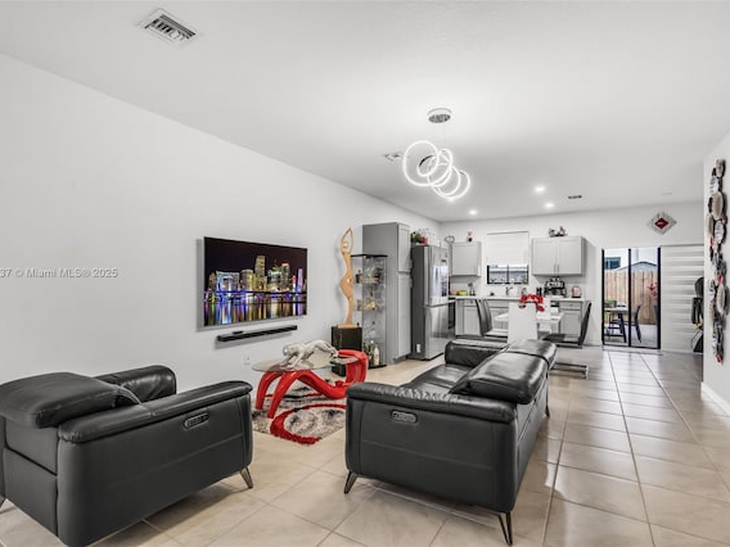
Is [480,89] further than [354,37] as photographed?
Yes

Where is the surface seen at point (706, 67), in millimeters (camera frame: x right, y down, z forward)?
(2257, -1366, 2644)

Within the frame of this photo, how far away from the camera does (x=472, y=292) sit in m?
9.13

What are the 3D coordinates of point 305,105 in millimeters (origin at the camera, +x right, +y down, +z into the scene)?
(-489, -1372, 3256)

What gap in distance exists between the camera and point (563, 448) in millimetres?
3090

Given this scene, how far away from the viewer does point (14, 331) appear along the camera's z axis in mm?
2568

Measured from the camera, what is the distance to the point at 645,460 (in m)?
2.89

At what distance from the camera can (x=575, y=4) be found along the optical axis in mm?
2038

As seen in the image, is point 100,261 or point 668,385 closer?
point 100,261

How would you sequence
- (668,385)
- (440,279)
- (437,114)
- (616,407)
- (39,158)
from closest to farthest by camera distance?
(39,158)
(437,114)
(616,407)
(668,385)
(440,279)

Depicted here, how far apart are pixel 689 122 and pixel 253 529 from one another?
4639mm

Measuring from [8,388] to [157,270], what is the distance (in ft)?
5.14

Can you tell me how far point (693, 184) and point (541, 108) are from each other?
4.28 metres

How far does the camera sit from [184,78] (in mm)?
2833

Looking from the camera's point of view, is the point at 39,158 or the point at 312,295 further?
the point at 312,295

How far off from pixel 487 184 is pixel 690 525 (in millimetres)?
4564

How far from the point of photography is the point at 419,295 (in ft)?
21.9

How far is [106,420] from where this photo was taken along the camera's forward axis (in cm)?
179

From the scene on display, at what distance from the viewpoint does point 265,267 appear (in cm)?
441

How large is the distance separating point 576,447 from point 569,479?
1.96 feet

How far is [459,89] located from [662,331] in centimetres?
706

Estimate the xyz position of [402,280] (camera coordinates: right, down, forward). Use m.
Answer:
(0.61, 0.11, 6.40)

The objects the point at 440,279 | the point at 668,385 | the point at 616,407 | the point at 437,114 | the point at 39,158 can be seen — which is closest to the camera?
the point at 39,158
